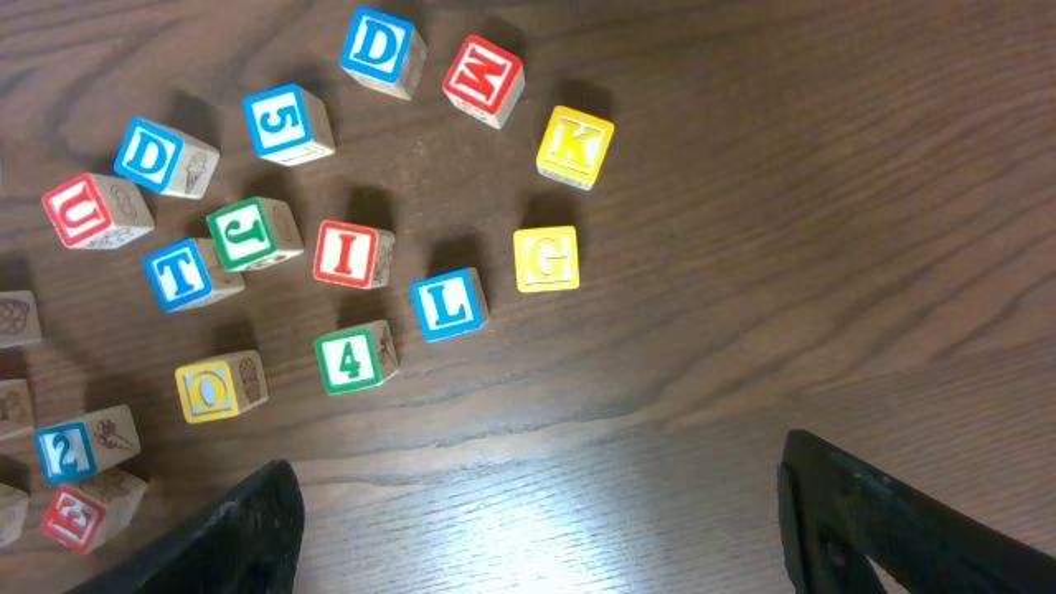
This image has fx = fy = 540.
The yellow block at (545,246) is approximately 3.0 cm in width.
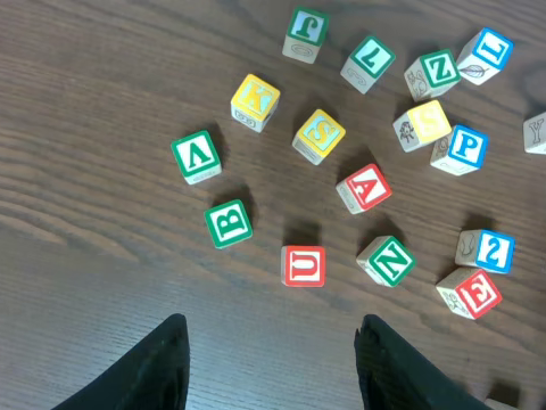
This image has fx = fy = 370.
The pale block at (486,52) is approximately 3.7 cm in width.
